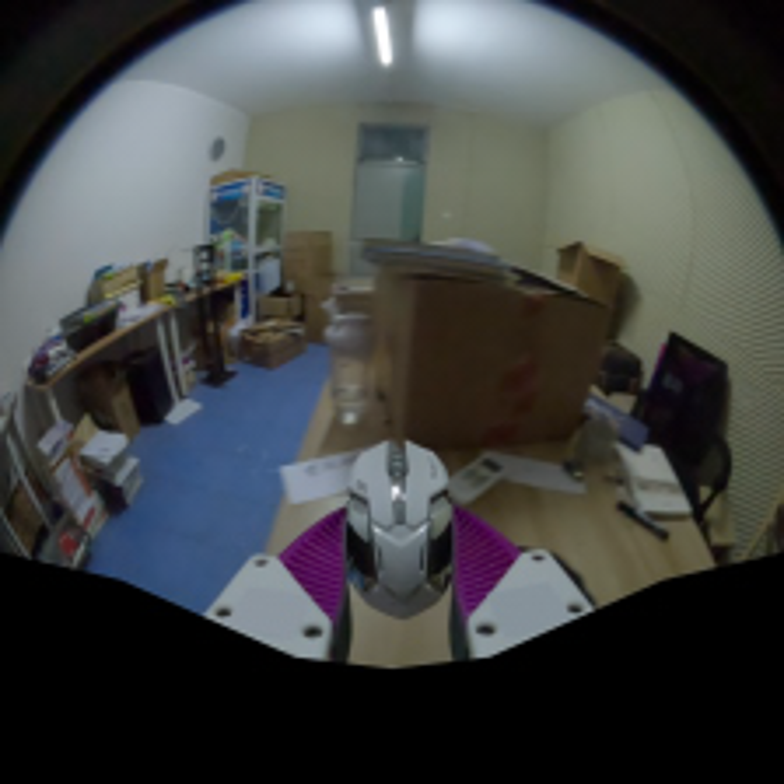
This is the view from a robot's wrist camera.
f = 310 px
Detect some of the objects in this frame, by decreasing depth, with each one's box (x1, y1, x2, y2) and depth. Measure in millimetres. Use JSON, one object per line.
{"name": "large cardboard box", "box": [256, 294, 304, 318], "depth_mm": 3027}
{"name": "large cardboard box", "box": [284, 231, 332, 294], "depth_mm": 2964}
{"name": "white shelving unit", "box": [206, 175, 287, 322], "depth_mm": 2605}
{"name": "large cardboard box", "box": [242, 322, 304, 368], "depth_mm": 2498}
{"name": "large cardboard box", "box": [556, 242, 623, 308], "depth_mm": 1727}
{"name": "black computer tower", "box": [126, 346, 175, 424], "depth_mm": 1490}
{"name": "clear plastic jar", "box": [326, 315, 371, 424], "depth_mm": 548}
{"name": "white paper sheet", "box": [486, 452, 584, 494], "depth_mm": 522}
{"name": "white paper sheet", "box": [280, 452, 360, 504], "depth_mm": 483}
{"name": "large cardboard box", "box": [374, 273, 609, 448], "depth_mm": 478}

